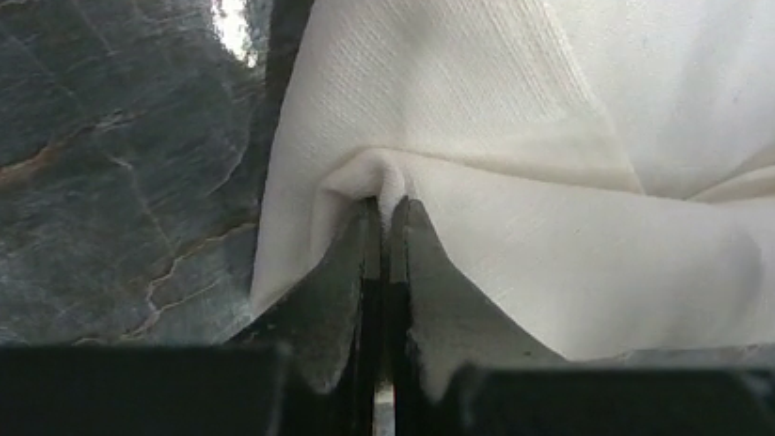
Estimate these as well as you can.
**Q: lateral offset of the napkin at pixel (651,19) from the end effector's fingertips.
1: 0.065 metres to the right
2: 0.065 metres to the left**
1

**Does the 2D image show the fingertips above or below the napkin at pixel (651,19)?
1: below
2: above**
1

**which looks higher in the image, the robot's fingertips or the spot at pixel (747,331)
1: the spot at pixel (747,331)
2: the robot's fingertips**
2

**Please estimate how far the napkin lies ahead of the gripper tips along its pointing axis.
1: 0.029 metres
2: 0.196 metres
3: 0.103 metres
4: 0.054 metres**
4

